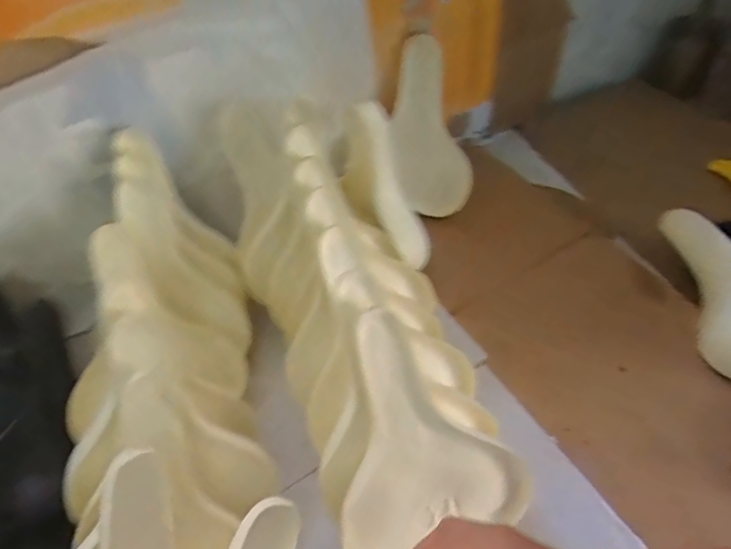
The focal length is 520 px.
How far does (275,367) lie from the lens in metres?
0.630

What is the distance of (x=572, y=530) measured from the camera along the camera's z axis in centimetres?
49.9

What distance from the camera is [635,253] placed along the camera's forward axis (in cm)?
73.7

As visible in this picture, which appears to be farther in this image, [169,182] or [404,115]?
[404,115]

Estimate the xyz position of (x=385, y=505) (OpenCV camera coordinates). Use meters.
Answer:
(0.020, 0.227, 0.508)

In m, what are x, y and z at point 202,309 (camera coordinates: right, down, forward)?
(-0.199, 0.042, 0.632)

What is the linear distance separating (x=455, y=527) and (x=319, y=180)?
38.4 centimetres

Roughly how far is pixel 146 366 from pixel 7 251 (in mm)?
325

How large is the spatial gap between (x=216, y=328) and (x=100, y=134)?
11.37 inches

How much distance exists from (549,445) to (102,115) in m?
0.658

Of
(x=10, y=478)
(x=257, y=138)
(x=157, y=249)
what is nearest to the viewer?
(x=10, y=478)

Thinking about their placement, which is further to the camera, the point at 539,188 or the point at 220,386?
the point at 539,188

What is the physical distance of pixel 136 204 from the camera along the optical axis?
626 mm

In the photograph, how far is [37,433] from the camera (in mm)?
557

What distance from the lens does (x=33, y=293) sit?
707 mm

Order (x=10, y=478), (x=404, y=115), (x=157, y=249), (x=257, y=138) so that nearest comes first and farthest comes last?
(x=10, y=478) → (x=157, y=249) → (x=257, y=138) → (x=404, y=115)

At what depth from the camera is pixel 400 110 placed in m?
0.769

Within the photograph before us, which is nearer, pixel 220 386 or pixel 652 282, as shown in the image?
pixel 220 386

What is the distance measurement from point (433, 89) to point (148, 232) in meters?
0.428

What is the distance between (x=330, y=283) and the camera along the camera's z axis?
1.841ft

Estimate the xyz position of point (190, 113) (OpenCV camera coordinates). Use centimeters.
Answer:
(-22.4, -20.6, 66.0)

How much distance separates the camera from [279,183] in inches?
28.18

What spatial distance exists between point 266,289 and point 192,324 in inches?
3.96
